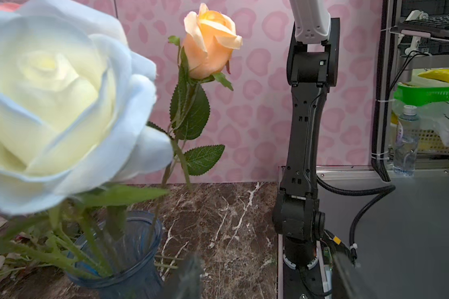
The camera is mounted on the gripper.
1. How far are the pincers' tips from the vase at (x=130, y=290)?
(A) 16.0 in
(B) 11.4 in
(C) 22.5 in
(B)
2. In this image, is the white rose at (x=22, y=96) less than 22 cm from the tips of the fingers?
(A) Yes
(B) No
(A)
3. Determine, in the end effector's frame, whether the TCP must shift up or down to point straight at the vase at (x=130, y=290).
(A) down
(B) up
(A)
